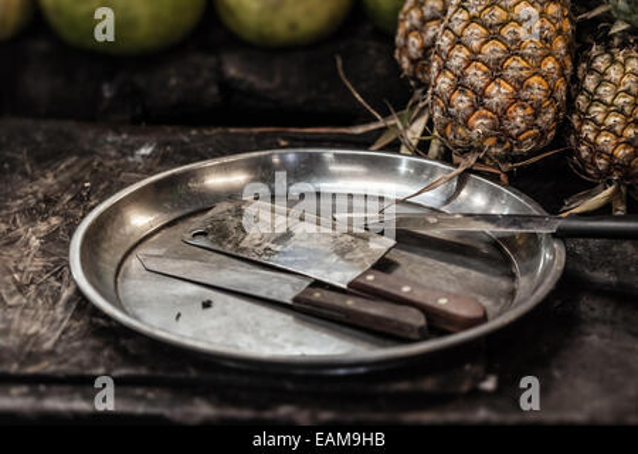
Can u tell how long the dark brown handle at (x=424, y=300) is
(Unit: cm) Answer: Estimated 10.0 cm.
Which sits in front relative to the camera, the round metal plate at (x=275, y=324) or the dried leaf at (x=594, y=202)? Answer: The closer one is the round metal plate.
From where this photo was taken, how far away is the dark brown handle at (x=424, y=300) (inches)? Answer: It's about 31.8 in away.
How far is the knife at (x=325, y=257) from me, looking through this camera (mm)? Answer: That's 881 mm.
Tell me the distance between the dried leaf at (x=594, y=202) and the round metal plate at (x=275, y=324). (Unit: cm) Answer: Best guess: 35.0 cm.
